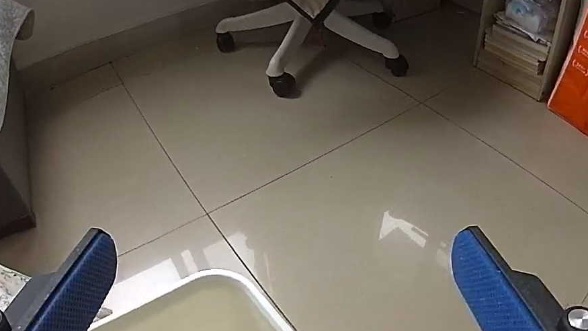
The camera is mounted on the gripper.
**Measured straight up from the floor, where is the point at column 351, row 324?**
Its height is 0.0 inches.

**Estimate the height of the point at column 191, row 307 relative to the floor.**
Its height is 9.8 inches.

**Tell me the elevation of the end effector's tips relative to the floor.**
The tips are 19.3 inches up.

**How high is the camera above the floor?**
The camera is at 23.6 inches.

